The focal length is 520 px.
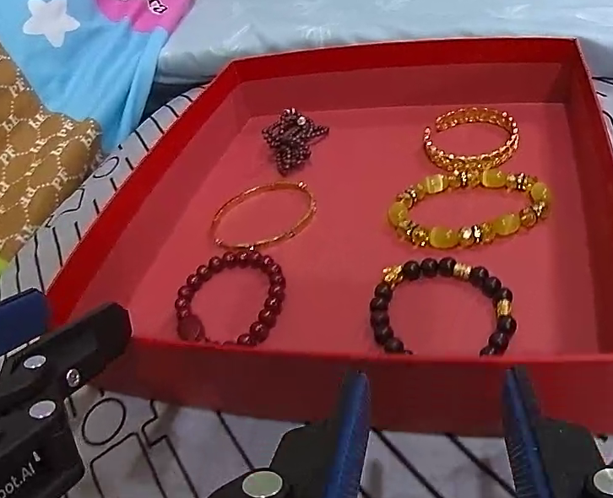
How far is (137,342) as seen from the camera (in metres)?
0.18

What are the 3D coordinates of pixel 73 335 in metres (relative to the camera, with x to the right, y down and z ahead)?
(-0.073, 0.025, 0.149)

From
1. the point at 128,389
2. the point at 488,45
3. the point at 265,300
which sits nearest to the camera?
the point at 128,389

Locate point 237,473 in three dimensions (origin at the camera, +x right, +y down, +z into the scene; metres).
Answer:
(-0.030, 0.084, 0.187)

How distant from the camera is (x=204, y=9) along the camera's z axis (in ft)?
1.72

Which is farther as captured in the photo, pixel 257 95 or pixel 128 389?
pixel 257 95

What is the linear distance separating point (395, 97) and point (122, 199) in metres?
0.19

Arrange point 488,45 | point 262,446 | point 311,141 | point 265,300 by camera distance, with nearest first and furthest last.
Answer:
point 262,446 < point 265,300 < point 488,45 < point 311,141

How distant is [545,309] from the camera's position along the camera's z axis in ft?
0.65

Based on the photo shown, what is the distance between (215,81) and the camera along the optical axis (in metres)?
0.34

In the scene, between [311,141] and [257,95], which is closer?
[311,141]

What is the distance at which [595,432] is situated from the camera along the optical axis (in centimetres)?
14.9

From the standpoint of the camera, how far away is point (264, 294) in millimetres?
249

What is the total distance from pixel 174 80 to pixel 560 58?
0.34 m

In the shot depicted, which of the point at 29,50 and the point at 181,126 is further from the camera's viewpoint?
the point at 29,50

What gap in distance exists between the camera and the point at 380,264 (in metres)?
0.24

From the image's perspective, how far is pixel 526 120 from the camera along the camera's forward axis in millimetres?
298

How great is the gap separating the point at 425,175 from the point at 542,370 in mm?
170

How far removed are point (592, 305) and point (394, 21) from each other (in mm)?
281

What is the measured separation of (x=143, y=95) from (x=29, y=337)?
33.5cm

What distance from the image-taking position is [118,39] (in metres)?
0.49

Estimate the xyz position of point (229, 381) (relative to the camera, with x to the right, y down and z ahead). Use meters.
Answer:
(-0.029, 0.046, 0.181)

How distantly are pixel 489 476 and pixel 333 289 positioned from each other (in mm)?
112
